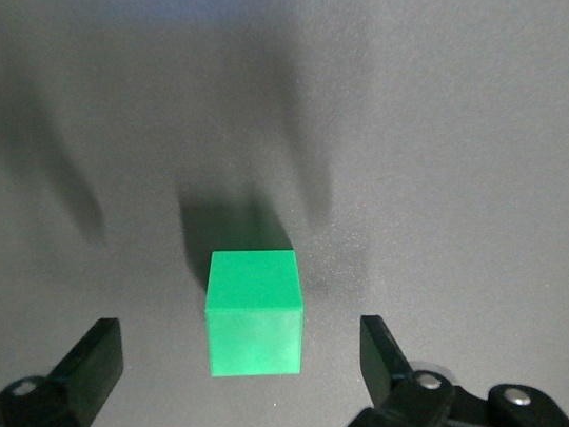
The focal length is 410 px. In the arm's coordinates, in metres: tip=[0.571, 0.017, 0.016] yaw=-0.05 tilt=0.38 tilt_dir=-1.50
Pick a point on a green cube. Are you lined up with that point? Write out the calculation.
Green cube: at (254, 312)
Going straight down, the gripper lands at: (242, 343)
Error right in the image ≈ 0.006 m
Error up in the image ≈ 0.026 m
Image right, in the arm's axes = (cos(yaw), sin(yaw)) = (cos(-0.05), sin(-0.05)) = (0.999, -0.050)
Image up, in the arm's axes = (-sin(yaw), cos(yaw)) = (0.050, 0.999)
Move = error right * image right + error up * image up = 0.006 * (0.999, -0.050) + 0.026 * (0.050, 0.999) = (0.007, 0.026) m
Target = tip + move = (0.571, 0.017) + (0.007, 0.026) = (0.578, 0.043) m
Length of the move = sqrt(0.007^2 + 0.026^2) = 0.027 m
Lined up (within 0.02 m)? 0.027 >= 0.02, so no
